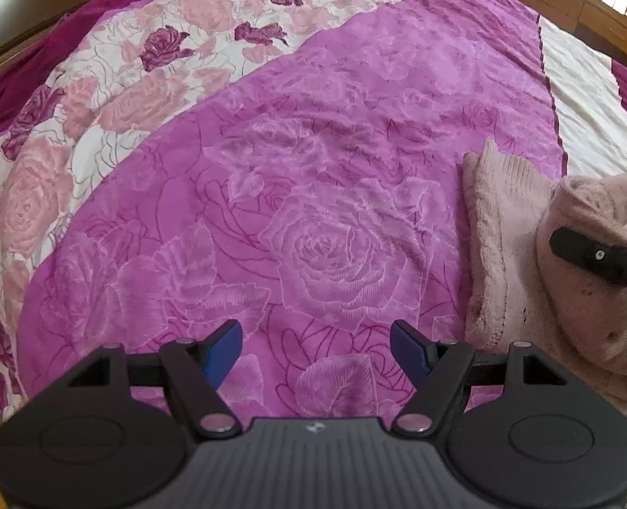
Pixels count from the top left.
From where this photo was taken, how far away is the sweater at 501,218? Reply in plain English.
Maybe 233 mm.
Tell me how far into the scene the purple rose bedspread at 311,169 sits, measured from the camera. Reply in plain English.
283 mm or so.
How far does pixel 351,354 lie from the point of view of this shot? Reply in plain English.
Somewhere near 192 mm.
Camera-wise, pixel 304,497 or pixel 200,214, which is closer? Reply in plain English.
Looks like pixel 304,497.
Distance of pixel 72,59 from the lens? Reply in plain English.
The depth is 292 mm.
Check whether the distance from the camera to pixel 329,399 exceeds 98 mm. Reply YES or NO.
YES
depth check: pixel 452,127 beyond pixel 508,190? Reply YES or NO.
YES
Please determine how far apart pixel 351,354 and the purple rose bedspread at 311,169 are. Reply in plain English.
Around 162 mm, point to point.
